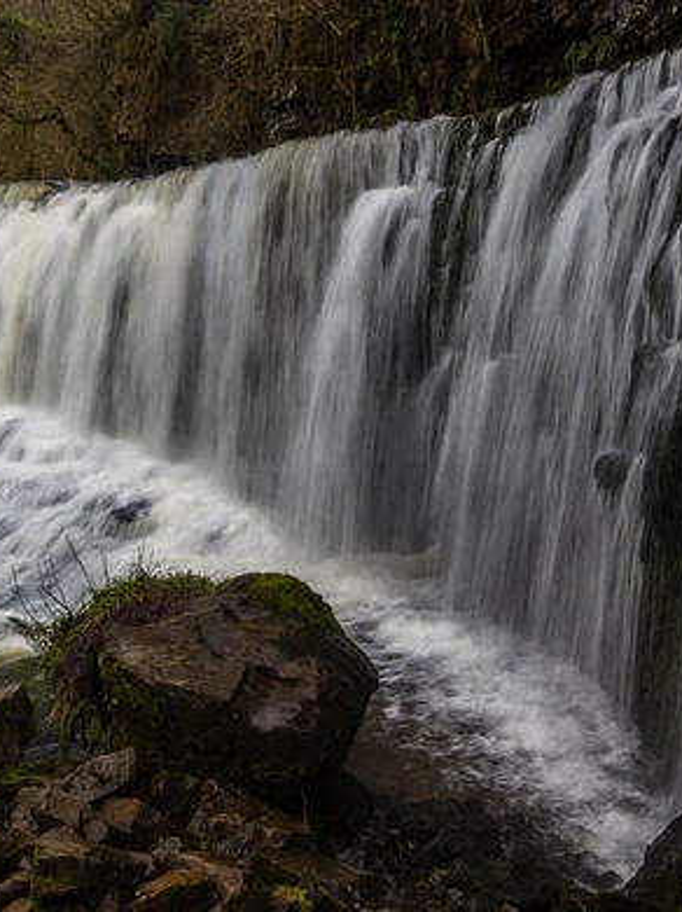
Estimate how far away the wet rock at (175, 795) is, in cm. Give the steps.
Opposite edges: (150, 795), (200, 795)
Physical span ≈ 21.0 cm
Span in the image = 200 − 150 = 50 px
Focal length ≈ 940 px
Depth = focal length × physical span ÷ span in the image = 940 × 21.0 ÷ 50 = 394.8 cm
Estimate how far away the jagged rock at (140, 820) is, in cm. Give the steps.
Opposite edges: (103, 824), (174, 824)
Physical span ≈ 27.8 cm
Span in the image = 174 − 103 = 71 px
Depth = focal length × physical span ÷ span in the image = 940 × 27.8 ÷ 71 = 368.1 cm
